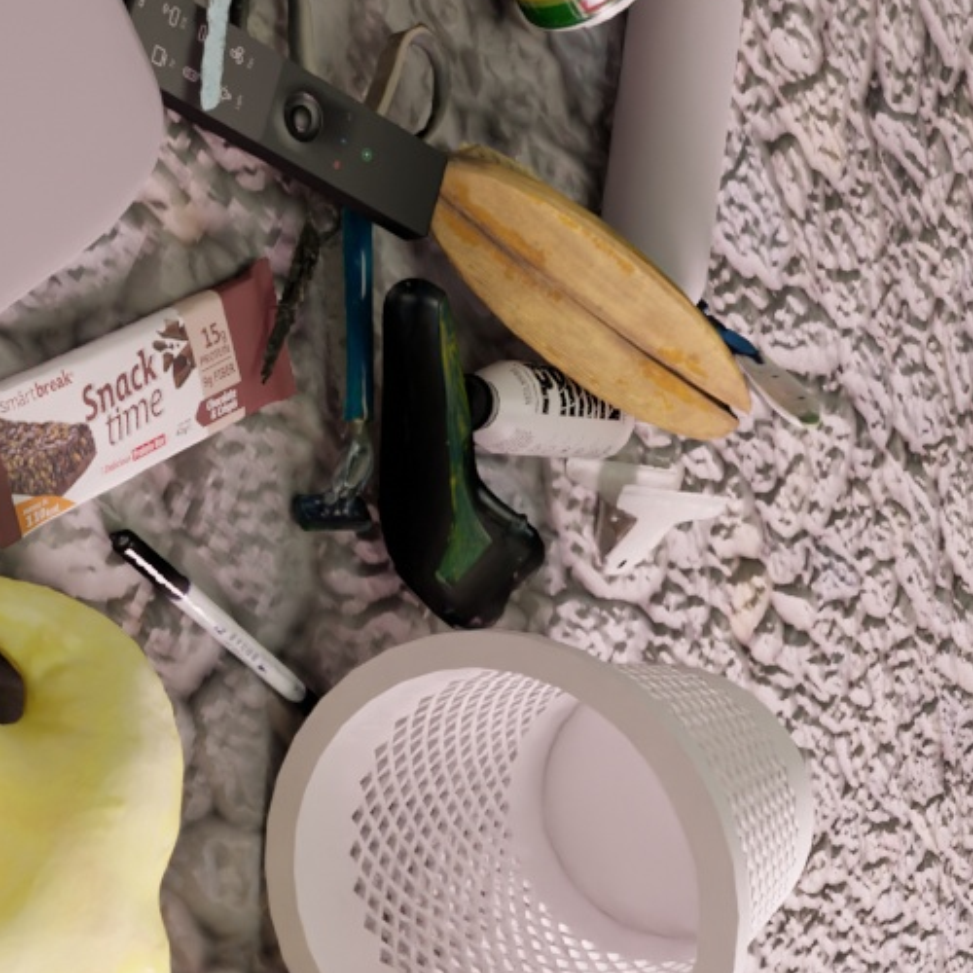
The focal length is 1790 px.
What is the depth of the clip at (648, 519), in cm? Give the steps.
Edges: (596, 508), (728, 507)
Actual span parallel to the image plane ~ 6.5 cm
Span in pixels = sqrt((728 - 596)**2 + (508 - 507)**2) = 132 px
Depth = focal length * actual span / span in pixels = 1790 * 6.5 / 132 = 88.1 cm
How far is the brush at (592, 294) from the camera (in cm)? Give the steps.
Edges: (442, 176), (736, 430)
Actual span parallel to the image plane ~ 16.6 cm
Span in pixels = sqrt((736 - 442)**2 + (430 - 176)**2) = 389 px
Depth = focal length * actual span / span in pixels = 1790 * 16.6 / 389 = 76.4 cm
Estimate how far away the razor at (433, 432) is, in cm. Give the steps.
Edges: (382, 302), (504, 610)
Actual span parallel to the image plane ~ 13.5 cm
Span in pixels = sqrt((504 - 382)**2 + (610 - 302)**2) = 331 px
Depth = focal length * actual span / span in pixels = 1790 * 13.5 / 331 = 73.0 cm
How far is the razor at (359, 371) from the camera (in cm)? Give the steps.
Edges: (343, 209), (337, 530)
Actual span parallel to the image plane ~ 12.8 cm
Span in pixels = sqrt((343 - 337)**2 + (530 - 209)**2) = 321 px
Depth = focal length * actual span / span in pixels = 1790 * 12.8 / 321 = 71.4 cm
